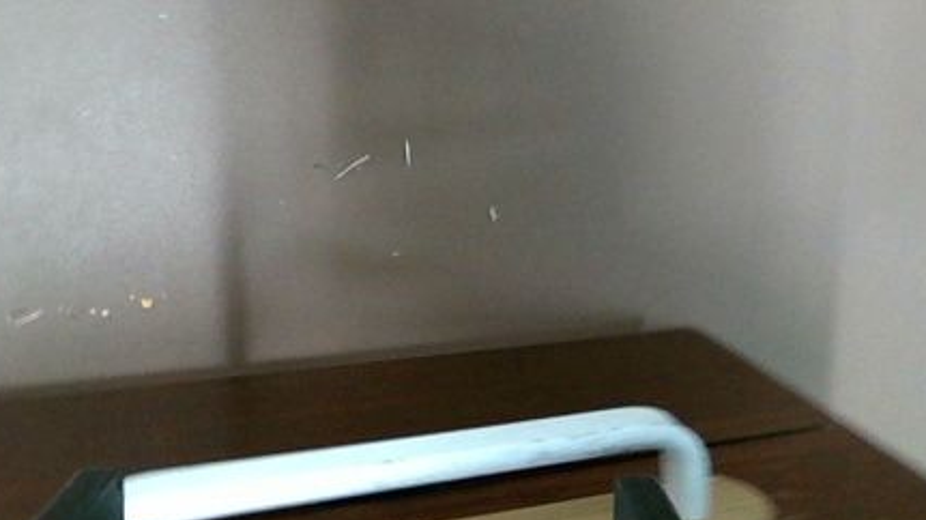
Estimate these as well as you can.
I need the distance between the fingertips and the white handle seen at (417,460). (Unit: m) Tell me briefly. 0.063 metres.
